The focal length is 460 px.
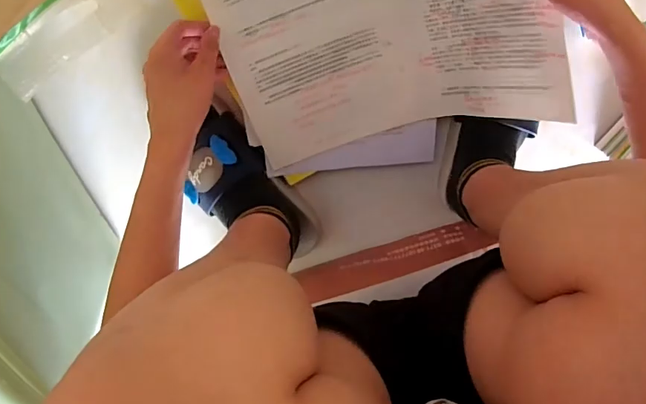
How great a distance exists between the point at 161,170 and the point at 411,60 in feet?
0.991

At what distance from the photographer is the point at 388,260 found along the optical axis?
0.602 m

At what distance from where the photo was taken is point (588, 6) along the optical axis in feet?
0.993

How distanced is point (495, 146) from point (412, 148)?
0.342 feet

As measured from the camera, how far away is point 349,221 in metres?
0.611

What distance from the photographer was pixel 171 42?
42.1cm

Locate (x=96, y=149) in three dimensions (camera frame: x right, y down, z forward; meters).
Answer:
(-0.303, -0.074, 0.554)

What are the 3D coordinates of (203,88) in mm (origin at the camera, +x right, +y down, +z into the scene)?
(-116, -110, 421)

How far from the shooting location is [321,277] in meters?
0.625

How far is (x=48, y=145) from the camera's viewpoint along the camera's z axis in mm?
497

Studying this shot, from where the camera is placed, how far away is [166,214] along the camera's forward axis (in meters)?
0.396

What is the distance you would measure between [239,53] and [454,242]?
361mm

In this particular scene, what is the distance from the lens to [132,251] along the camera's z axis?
1.260 feet

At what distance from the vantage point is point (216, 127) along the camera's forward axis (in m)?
0.514

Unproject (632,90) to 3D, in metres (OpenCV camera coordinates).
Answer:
(0.257, -0.100, 0.312)
